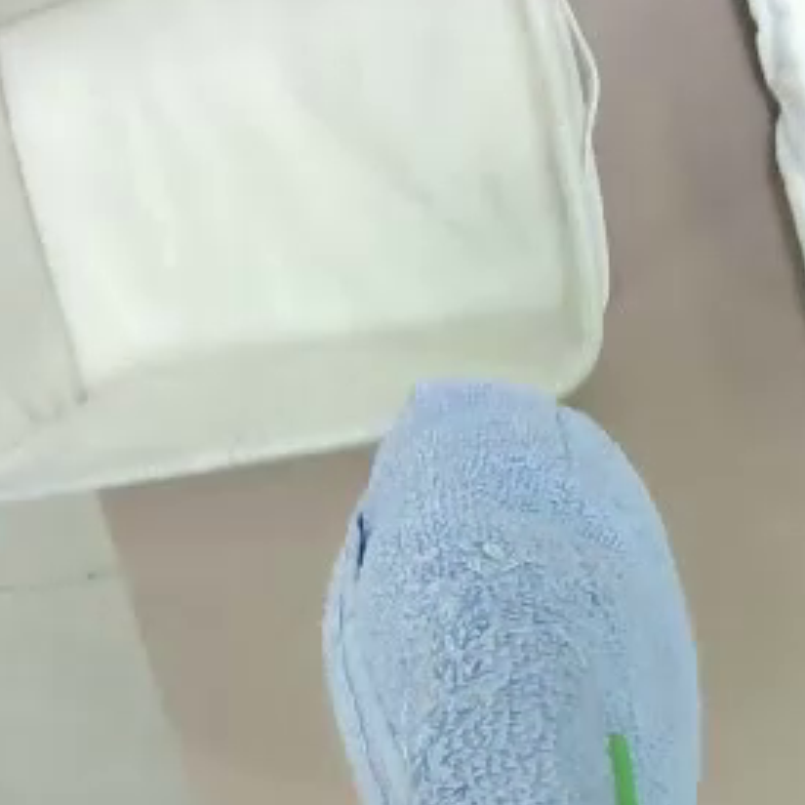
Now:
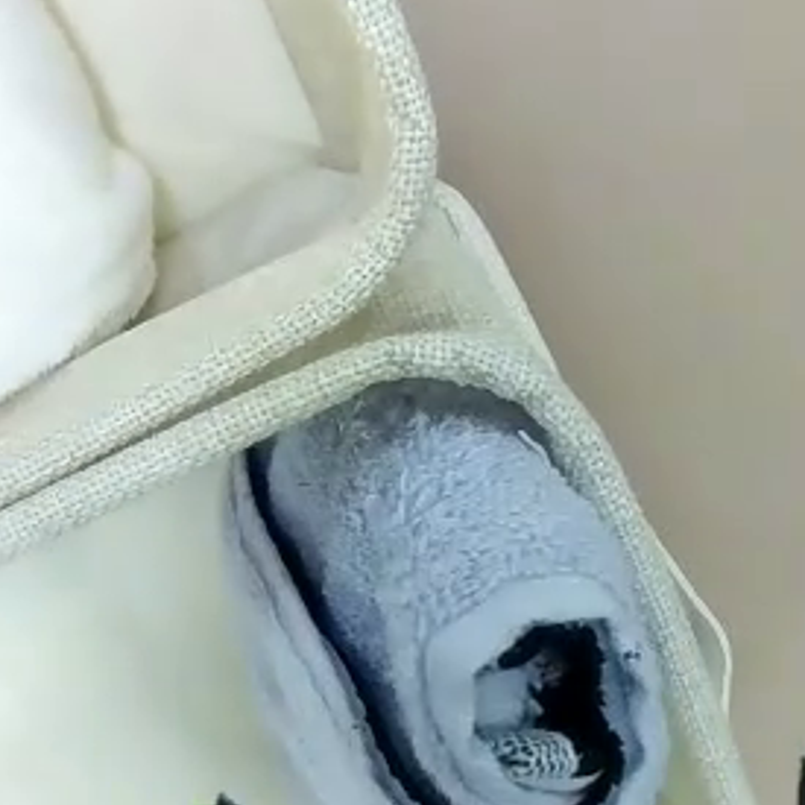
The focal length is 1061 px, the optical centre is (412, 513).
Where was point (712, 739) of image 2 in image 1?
[546, 30]
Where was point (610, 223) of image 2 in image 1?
out of view
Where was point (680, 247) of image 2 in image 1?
out of view
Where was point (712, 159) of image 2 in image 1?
out of view
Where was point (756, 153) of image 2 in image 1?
out of view
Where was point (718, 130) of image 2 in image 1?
out of view
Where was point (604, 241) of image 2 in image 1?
out of view
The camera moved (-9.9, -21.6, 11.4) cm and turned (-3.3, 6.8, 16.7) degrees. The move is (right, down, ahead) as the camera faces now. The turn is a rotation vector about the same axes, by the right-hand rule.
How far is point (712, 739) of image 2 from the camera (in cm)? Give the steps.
In image 1: (546, 30)
Lens distortion: too large to triangulate
Depth by eye ≈ 19.1 cm
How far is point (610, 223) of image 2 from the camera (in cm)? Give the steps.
In image 1: out of view, so can't triangulate
Depth by eye ≈ 28.5 cm
